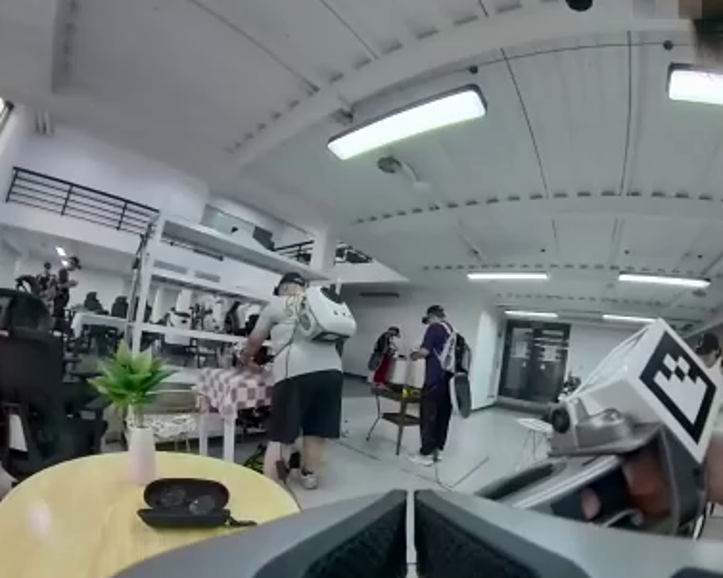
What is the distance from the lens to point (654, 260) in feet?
9.439

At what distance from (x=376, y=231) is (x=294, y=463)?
10.687ft

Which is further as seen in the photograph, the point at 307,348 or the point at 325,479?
the point at 325,479

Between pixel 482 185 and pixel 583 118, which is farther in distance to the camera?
pixel 482 185

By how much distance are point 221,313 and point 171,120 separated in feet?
13.195

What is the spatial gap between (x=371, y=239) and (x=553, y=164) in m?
2.804

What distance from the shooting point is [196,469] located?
596 millimetres

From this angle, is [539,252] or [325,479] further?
[539,252]

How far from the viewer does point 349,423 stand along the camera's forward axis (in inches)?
142.30

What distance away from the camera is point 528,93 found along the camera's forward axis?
1.633 m

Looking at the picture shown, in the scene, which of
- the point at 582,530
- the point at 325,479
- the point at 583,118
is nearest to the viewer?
the point at 582,530

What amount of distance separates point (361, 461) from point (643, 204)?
375.7 cm

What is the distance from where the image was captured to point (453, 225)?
3.672m

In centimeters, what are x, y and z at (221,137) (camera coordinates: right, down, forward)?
(-138.6, -152.7, 273.7)

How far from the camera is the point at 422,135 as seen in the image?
2.338 metres

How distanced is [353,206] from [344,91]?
6.251 ft

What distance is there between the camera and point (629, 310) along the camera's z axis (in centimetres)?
402.8

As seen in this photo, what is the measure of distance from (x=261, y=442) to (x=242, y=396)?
3.340ft

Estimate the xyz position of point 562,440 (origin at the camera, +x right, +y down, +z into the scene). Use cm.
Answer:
(13.7, 9.9, 15.0)

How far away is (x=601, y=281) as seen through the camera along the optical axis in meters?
3.780

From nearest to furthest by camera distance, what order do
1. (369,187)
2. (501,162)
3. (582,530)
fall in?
1. (582,530)
2. (501,162)
3. (369,187)

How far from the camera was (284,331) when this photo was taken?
6.040ft

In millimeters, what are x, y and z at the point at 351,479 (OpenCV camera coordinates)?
(-120, 1589, 2114)
